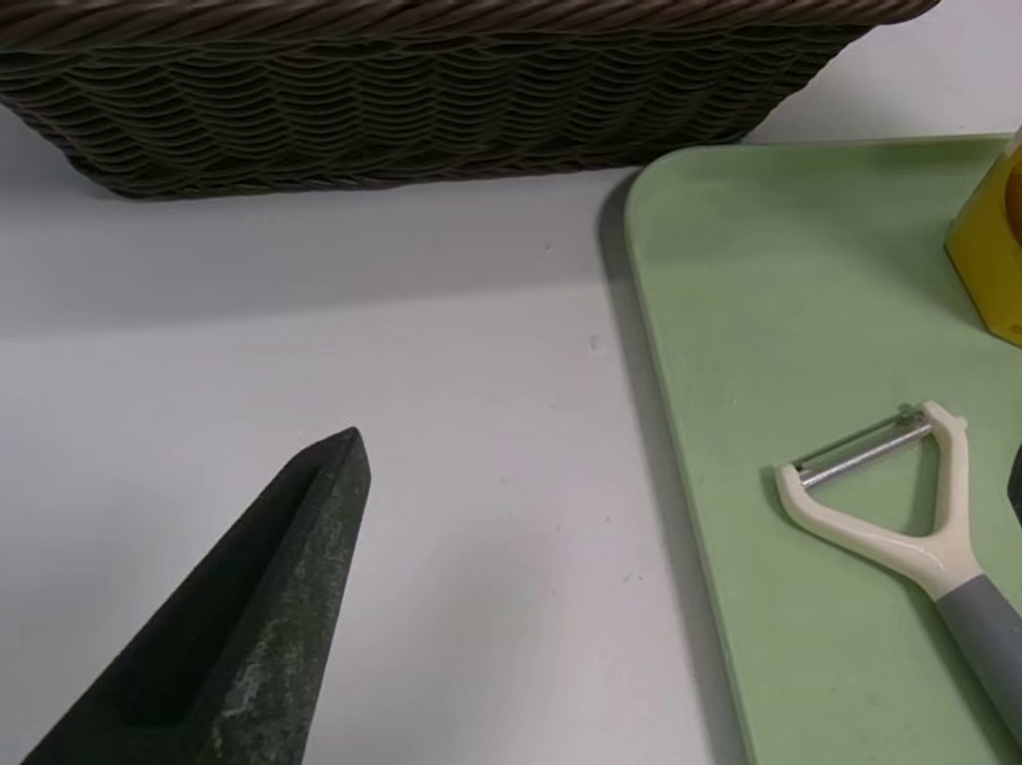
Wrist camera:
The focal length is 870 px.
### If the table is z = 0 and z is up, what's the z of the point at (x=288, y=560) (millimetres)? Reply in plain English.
It's 151 mm up.

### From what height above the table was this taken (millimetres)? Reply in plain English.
The camera is at 244 mm.

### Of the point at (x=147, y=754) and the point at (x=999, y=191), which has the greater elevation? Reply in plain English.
The point at (x=147, y=754) is higher.

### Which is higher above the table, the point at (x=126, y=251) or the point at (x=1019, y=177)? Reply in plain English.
It's the point at (x=1019, y=177).

